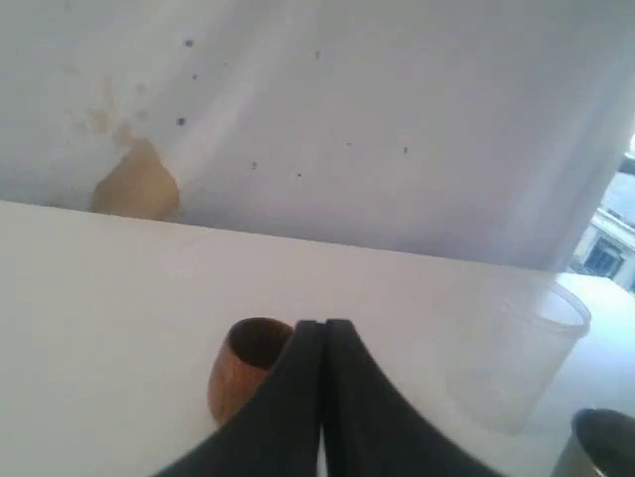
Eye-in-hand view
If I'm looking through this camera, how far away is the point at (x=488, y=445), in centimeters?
I'd say 46.0 cm.
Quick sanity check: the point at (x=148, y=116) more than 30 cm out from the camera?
yes
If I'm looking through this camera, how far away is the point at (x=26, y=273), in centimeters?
I'd estimate 52.4 cm.
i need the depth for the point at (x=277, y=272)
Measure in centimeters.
65.0 cm from the camera.
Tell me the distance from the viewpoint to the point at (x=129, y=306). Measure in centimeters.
About 51.8 cm.
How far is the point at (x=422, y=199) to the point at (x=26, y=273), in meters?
About 0.576 m.
